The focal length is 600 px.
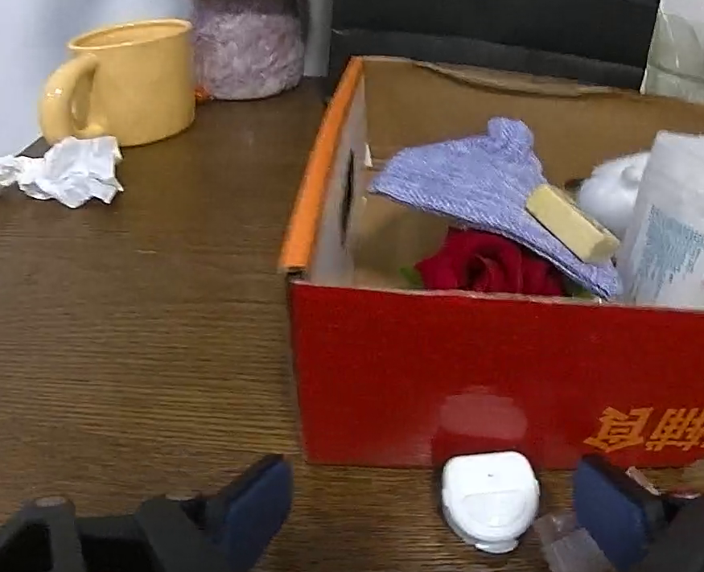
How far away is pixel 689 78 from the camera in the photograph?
0.47m

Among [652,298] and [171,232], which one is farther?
[171,232]

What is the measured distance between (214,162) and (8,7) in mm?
430

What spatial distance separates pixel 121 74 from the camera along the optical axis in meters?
0.38

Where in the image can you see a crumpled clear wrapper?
[567,552]

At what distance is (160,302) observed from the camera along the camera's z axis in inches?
10.20

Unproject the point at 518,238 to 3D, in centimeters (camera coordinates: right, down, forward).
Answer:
(5.6, -1.6, 19.7)

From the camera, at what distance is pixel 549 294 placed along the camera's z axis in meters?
0.20

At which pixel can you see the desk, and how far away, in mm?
(74, 342), 235 mm

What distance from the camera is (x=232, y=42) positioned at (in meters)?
0.46

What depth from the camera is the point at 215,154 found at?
396mm

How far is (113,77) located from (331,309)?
321 millimetres

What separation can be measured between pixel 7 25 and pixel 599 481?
733 mm

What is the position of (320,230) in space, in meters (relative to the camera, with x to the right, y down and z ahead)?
(-0.009, -0.016, 0.176)

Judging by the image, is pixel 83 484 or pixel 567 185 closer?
pixel 83 484

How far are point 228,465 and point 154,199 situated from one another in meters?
0.20

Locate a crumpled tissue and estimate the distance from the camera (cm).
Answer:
[45, 172], 33.9 cm

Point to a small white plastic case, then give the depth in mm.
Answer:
(489, 500), 157 mm

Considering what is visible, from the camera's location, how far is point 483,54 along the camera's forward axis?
443mm

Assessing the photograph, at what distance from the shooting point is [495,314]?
0.463 feet

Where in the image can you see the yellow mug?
[125, 83]

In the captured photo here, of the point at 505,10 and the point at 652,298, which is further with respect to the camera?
the point at 505,10

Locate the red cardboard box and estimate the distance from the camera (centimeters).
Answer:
(677, 388), 15.2 centimeters
